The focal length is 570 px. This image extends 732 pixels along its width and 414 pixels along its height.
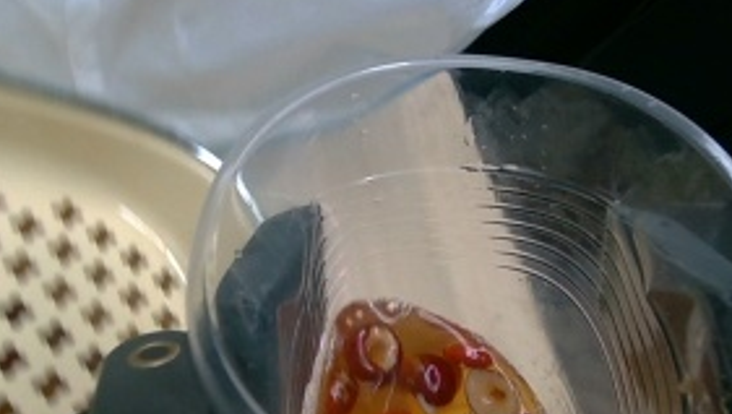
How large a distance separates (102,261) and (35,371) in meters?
0.035

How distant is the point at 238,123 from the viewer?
0.240m

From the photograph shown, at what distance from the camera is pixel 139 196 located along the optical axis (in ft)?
0.580

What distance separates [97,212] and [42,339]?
0.133 feet

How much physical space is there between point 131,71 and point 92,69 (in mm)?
14

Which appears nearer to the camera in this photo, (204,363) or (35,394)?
(204,363)

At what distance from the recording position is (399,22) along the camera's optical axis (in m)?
0.196

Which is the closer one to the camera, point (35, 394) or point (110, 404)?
point (110, 404)

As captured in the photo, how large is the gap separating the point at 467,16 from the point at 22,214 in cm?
15.4

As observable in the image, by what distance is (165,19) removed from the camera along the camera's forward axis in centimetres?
19.9

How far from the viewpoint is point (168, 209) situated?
178 millimetres

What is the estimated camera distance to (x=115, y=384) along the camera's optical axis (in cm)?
6.8

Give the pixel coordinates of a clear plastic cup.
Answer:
[501, 290]

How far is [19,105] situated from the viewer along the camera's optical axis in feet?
0.504

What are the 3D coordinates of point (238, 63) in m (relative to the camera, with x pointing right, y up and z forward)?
(-0.045, 0.051, 0.207)

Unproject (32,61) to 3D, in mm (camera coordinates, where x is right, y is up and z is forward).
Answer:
(-118, 52, 210)

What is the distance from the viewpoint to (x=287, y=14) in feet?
0.635

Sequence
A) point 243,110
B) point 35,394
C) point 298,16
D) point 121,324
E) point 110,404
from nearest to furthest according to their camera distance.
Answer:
point 110,404 < point 35,394 < point 121,324 < point 298,16 < point 243,110
